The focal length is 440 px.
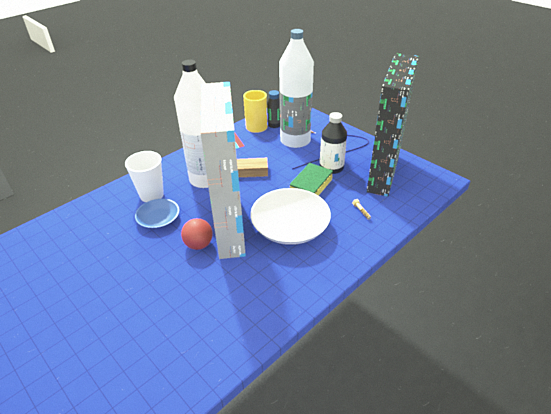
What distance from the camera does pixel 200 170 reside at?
3.571ft

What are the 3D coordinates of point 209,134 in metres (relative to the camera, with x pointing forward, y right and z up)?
(0.740, -0.112, 0.121)

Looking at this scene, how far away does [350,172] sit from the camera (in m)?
1.163

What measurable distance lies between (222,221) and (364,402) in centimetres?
92.7

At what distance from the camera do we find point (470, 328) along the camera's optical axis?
164.7cm

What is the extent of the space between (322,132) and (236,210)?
0.373m

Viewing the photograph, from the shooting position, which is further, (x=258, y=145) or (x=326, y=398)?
(x=326, y=398)

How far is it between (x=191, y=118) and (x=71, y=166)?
5.813 ft

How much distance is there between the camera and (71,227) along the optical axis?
3.354ft

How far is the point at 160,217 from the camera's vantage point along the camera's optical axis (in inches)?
40.79

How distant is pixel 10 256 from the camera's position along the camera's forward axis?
956mm

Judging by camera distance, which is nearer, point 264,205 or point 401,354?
point 264,205

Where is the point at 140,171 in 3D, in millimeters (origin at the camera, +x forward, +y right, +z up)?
(1008, -309, 81)

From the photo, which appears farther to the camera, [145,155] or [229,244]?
[145,155]

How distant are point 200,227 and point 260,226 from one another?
0.136m

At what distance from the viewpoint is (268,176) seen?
1155mm

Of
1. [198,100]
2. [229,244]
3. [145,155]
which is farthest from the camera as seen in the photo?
[145,155]

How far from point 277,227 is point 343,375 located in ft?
2.536

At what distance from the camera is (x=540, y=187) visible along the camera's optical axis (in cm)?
227.0

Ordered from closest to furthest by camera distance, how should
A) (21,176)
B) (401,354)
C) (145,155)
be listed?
(145,155), (401,354), (21,176)

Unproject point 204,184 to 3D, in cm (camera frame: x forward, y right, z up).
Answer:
(111.8, -17.9, 5.7)

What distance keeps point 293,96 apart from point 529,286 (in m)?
1.322

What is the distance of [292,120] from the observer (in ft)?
3.944
